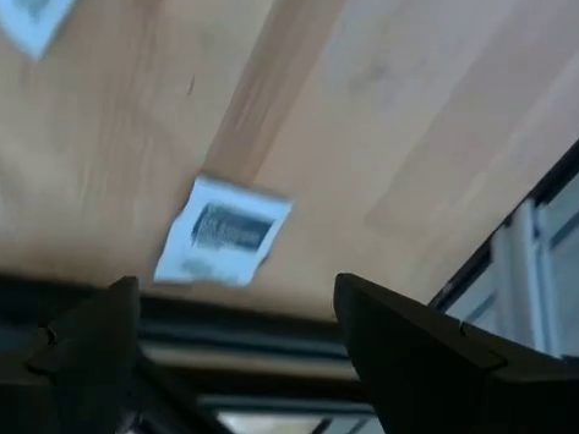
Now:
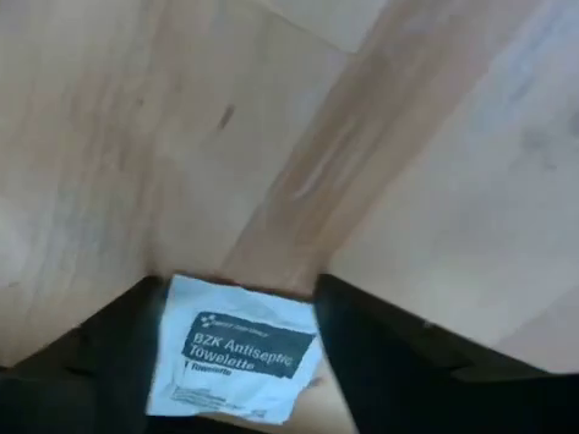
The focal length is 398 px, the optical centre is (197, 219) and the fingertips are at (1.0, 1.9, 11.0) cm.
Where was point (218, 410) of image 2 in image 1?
[209, 276]
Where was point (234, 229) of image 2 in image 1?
[198, 161]
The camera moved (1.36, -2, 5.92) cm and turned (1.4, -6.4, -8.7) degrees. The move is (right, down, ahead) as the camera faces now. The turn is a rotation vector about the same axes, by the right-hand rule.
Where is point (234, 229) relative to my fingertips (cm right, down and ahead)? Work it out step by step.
In image 1: (198, 161)
Lens distortion: small
Without the rotation = (198, 161) rotated by (-1.4, 6.4, 8.7) degrees = (251, 175)
Disparity in y = 175 - 229 = -54 px
Pixels from centre = 175 - 219 = -44 px
Depth = (focal length * move down - pixels from centre * move ahead) / disparity = (398 * (-2) - (-44) * 5.92) / (-54) = (-796 - (-260.48)) / (-54) = -535.52 / (-54) = 9.9 cm
Right of the camera = (x - centre x) * depth / focal length = (234 - 197) * 9.9 / 398 = 0.9 cm
Down from the camera = (y - centre y) * depth / focal length = (229 - 219) * 9.9 / 398 = 0.2 cm
From the fingertips = (right, down, depth) - fingertips = (0.9, 0.2, 9.9) - (1.0, 1.9, 11.0) = (-0.1, -1.7, -1.1) cm
Would closing now pinch that exact spot? no
